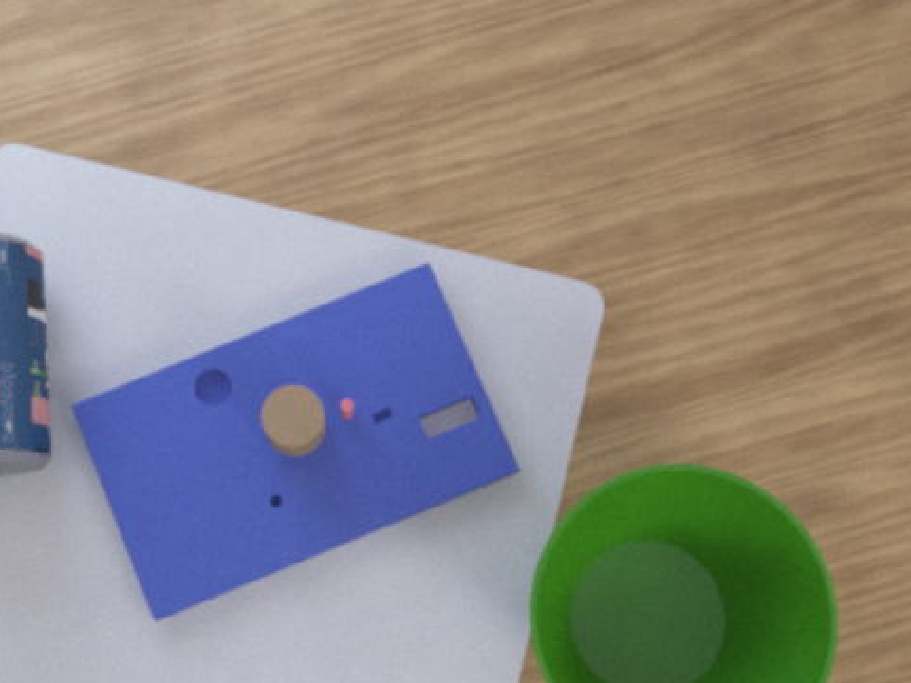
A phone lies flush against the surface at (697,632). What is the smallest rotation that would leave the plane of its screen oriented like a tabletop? About 0 deg.
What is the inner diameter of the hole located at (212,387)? About 0.8 inches.
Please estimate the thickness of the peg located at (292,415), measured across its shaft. About 1.3 inches.
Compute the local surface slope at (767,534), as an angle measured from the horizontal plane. About 68 deg.
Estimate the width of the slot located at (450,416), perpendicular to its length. About 0.5 inches.
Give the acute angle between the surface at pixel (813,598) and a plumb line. About 21 deg.
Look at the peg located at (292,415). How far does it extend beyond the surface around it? About 1.4 inches.
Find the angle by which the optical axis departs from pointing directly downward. About 14 deg.
